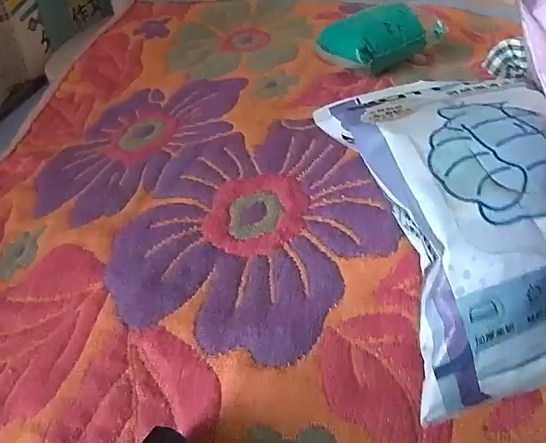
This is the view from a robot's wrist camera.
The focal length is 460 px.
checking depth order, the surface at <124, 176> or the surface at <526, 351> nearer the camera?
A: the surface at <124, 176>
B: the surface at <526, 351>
B: the surface at <526, 351>
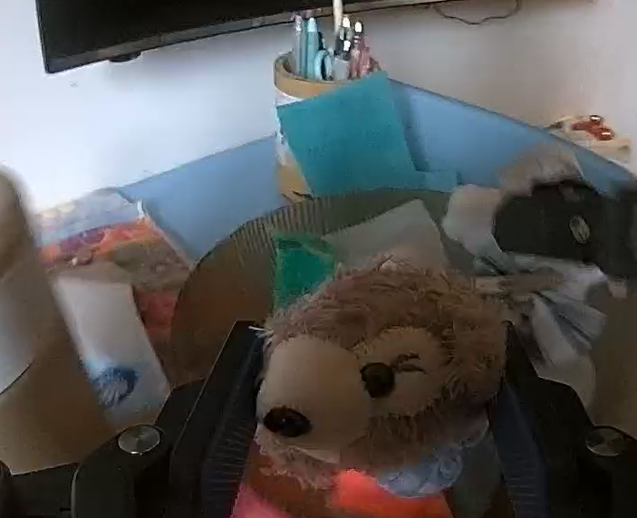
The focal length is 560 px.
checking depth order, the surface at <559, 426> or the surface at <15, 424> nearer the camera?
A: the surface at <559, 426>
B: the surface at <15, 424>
A: the surface at <559, 426>
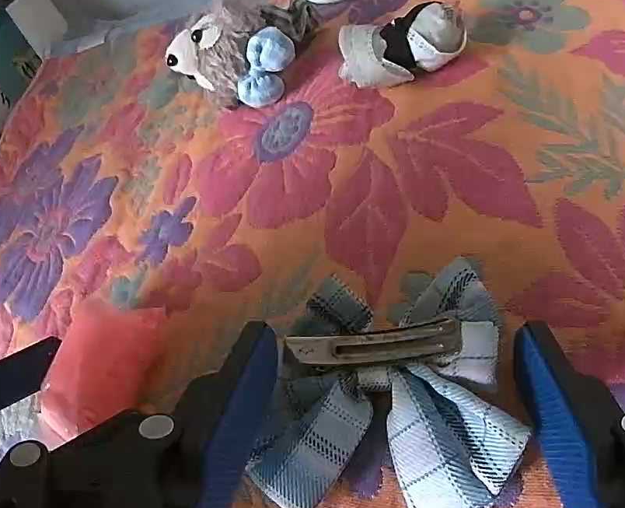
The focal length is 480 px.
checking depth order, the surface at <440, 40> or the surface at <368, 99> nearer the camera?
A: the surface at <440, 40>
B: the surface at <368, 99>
A: the surface at <440, 40>
